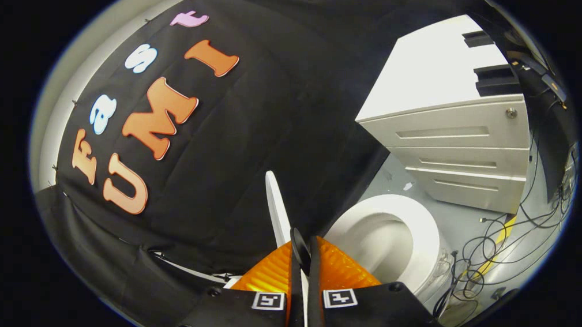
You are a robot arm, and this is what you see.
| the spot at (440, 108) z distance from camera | 24 centimeters |
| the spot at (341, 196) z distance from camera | 115 centimeters |
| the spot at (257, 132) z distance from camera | 92 centimeters |
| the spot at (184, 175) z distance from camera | 86 centimeters |
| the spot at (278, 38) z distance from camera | 84 centimeters |
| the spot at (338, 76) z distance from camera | 97 centimeters |
